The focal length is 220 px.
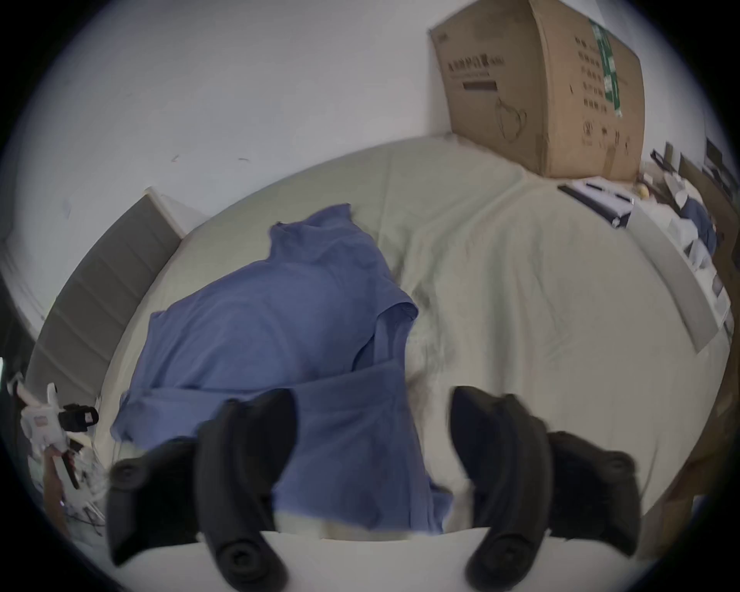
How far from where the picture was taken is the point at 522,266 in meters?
0.23

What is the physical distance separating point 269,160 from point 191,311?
77.1 cm

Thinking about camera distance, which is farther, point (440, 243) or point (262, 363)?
point (440, 243)

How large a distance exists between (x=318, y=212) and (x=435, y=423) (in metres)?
0.39

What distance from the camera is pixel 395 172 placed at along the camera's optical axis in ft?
1.66

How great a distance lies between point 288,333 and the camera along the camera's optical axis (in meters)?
0.25

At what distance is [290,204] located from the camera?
1.824ft

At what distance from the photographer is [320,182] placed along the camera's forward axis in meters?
0.61

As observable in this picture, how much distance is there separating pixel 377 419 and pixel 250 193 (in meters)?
1.10

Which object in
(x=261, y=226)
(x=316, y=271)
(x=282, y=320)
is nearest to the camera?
(x=282, y=320)

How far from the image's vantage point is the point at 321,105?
64.8 centimetres

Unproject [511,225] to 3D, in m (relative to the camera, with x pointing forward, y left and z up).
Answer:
(0.277, -0.214, 0.107)

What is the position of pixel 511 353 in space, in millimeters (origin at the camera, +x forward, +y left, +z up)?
(175, -134, -54)

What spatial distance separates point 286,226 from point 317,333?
23.6 cm

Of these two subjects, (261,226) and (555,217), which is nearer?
(555,217)

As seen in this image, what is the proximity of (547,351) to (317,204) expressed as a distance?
0.53m

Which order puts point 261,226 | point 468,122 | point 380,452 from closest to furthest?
point 380,452 < point 261,226 < point 468,122

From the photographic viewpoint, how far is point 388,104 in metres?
0.67

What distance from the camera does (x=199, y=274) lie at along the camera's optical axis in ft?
1.55

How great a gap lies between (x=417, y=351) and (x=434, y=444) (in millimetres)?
88

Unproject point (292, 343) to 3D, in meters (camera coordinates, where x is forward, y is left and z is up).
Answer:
(0.241, 0.090, -0.055)

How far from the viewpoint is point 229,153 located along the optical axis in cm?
71.9

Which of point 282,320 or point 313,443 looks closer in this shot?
point 313,443
